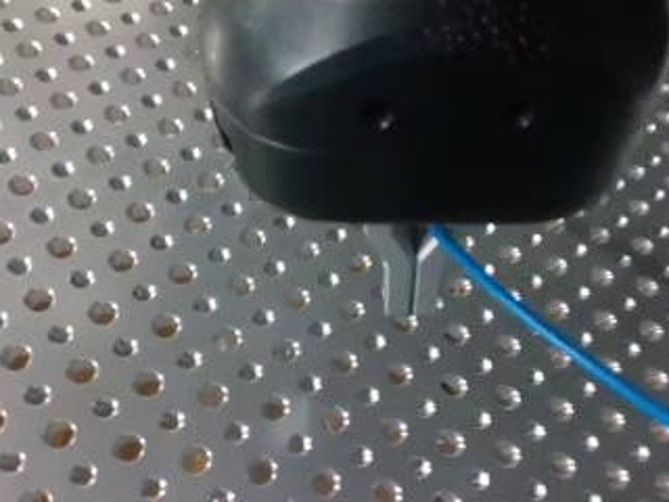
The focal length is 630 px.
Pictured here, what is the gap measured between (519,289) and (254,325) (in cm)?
10.4

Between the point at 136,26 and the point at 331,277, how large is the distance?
13.6cm

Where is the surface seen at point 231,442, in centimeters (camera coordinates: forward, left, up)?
(19.9, 3.2, -6.0)

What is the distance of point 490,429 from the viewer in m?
0.22

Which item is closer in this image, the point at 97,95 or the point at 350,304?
the point at 350,304

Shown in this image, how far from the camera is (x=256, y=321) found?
0.722ft

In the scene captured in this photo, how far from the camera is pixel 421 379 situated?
22.1cm

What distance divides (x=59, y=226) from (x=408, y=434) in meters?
0.14

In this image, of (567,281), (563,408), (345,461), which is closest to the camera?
(345,461)

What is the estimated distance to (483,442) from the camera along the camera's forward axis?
0.702 ft

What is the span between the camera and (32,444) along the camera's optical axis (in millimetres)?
189

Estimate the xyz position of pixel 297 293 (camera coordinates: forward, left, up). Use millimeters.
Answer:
(228, 13, -15)

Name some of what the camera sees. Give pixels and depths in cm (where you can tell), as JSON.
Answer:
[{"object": "blue cable", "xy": [582, 362]}, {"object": "perforated table", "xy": [122, 346], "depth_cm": 20.8}]

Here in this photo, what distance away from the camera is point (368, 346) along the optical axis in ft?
0.73

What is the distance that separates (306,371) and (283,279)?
0.115 ft

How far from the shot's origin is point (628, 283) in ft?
0.84

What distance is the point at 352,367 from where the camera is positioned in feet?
0.72

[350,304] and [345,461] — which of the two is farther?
[350,304]
